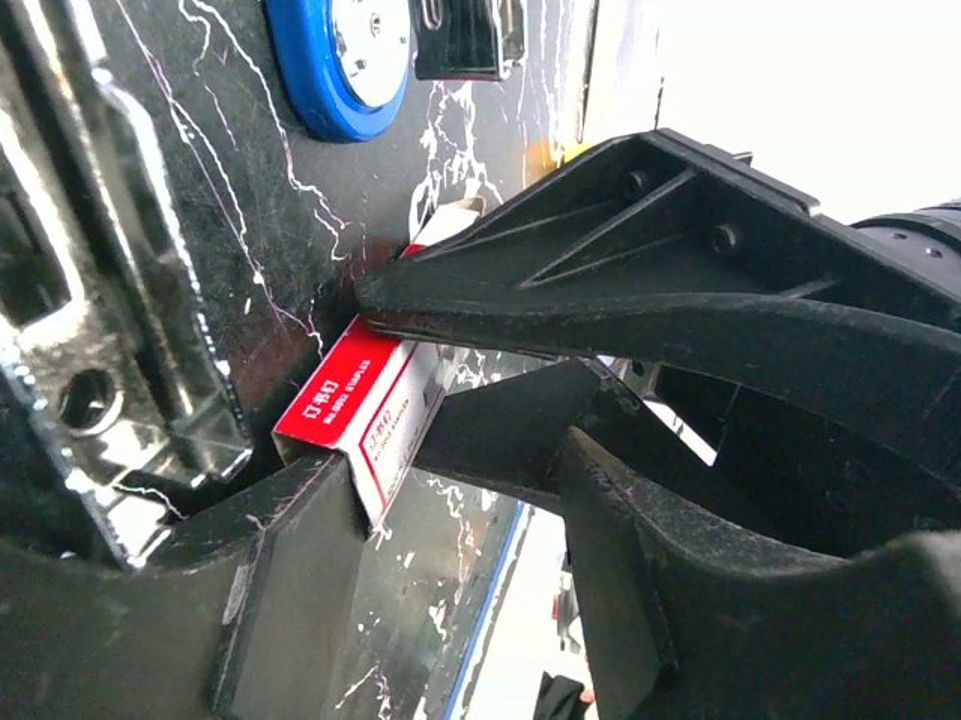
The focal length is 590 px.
My fingers vs the box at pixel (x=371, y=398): how far apart, left to right? Tell me briefly.
From here, 19 millimeters to the left.

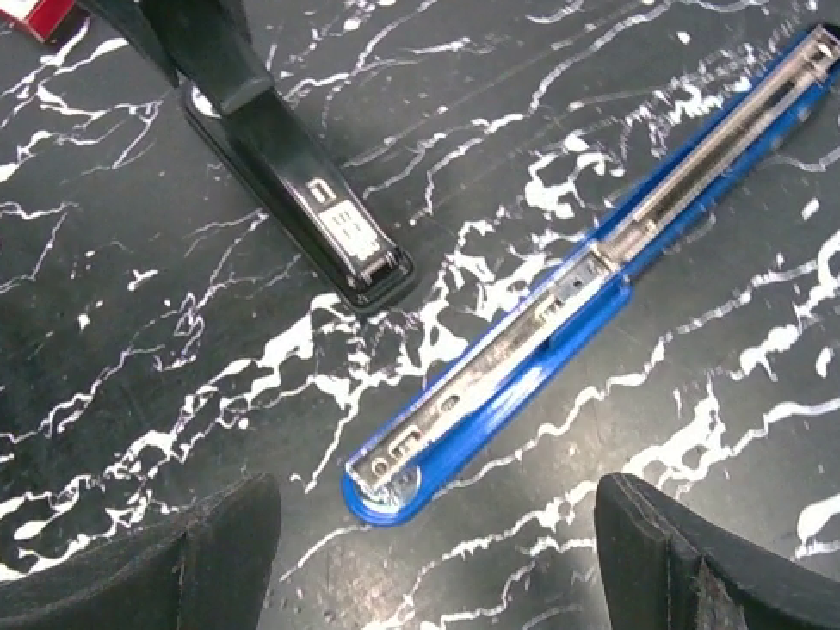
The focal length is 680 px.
My fingers vs the black stapler: how far apart, left to right? Tell me briefly.
From here, 99 millimeters to the left.

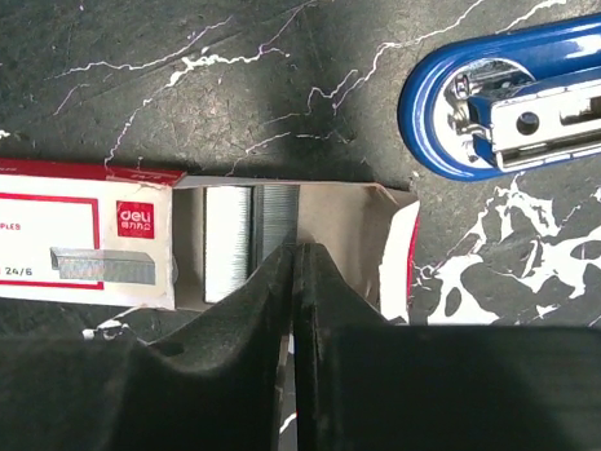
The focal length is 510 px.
My fingers vs the box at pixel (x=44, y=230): how far apart, left to right? Tell me briefly.
From here, 66 millimeters to the left.

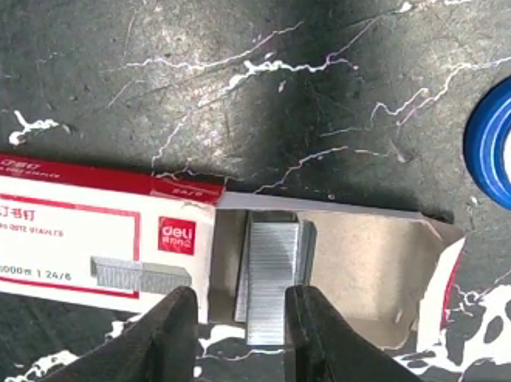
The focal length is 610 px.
My fingers vs the box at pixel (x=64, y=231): how far apart, left to right? Tell me briefly.
From here, 48 millimeters to the left.

